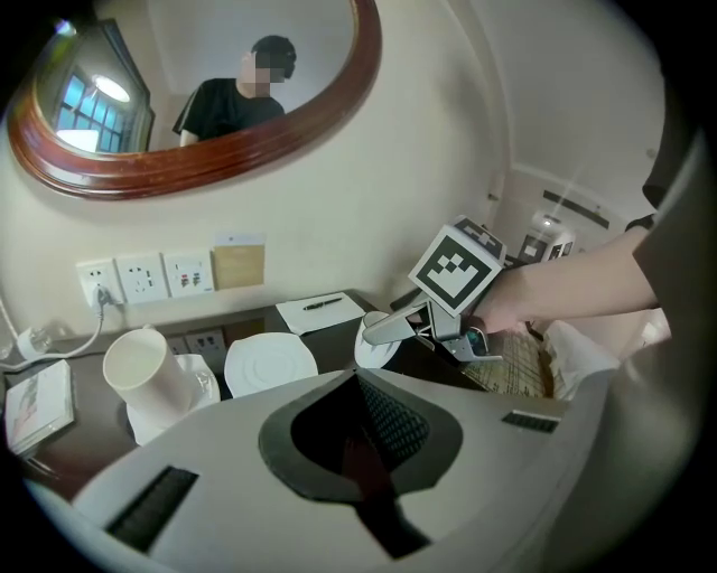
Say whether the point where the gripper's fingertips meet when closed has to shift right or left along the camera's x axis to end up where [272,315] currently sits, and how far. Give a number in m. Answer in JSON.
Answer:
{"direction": "left", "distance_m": 0.195}

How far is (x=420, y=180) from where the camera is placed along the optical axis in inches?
22.40

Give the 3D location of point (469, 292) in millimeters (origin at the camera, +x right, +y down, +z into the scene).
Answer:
(104, 9, 135)

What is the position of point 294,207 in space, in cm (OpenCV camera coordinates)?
(-13.0, -16.2, 33.4)

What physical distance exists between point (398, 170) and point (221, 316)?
0.634m

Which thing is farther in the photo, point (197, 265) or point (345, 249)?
point (345, 249)

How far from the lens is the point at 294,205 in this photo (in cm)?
33.1

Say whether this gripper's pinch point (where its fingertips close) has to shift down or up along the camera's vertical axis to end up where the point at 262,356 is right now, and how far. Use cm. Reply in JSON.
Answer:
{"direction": "down", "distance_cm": 7.0}

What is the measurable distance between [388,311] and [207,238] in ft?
2.651

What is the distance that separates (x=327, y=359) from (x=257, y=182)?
0.355 m

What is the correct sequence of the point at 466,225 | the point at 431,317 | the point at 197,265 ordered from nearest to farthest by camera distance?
1. the point at 466,225
2. the point at 431,317
3. the point at 197,265

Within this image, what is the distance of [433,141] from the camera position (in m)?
0.508

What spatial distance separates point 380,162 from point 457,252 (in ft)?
1.386

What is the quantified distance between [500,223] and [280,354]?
341.5 centimetres

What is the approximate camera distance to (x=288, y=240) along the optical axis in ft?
1.179

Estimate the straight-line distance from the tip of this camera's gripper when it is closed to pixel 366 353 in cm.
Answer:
17.6

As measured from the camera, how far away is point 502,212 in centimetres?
213.9

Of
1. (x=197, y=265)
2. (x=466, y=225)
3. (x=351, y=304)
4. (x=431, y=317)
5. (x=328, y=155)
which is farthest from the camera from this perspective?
(x=351, y=304)

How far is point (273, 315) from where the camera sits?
0.361 meters

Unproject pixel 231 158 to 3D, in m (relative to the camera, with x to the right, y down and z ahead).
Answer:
(-0.198, -0.200, 0.197)

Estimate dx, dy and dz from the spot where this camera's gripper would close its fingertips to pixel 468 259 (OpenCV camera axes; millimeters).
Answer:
(92, -74, 21)

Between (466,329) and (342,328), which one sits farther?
(342,328)

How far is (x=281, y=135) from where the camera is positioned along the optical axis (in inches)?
9.01

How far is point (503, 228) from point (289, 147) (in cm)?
334.3

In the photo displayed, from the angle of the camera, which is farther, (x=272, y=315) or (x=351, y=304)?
(x=351, y=304)

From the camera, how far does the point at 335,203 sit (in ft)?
1.293

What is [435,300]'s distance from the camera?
15.9cm
